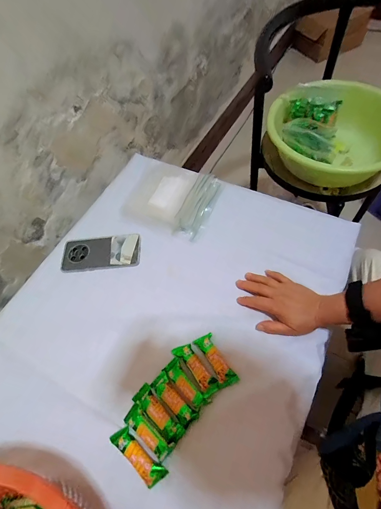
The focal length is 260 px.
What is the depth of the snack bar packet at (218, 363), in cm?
43.6
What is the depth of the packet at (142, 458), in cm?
38.1
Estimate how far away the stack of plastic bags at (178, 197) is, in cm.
60.0
